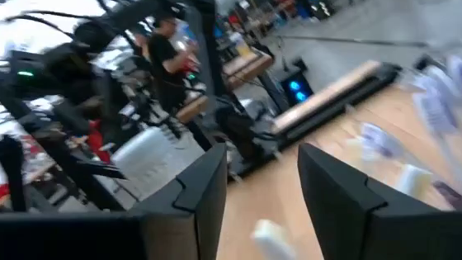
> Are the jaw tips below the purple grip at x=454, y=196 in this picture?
no
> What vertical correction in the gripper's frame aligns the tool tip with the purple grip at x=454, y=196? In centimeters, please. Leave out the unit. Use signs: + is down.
7.4
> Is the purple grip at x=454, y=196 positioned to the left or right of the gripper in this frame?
right
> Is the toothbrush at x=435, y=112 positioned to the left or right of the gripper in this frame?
right
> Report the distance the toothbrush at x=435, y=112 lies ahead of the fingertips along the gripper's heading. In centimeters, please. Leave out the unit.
7.1
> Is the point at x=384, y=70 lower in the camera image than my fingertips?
no
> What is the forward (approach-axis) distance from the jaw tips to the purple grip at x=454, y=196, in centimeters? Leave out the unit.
6.6
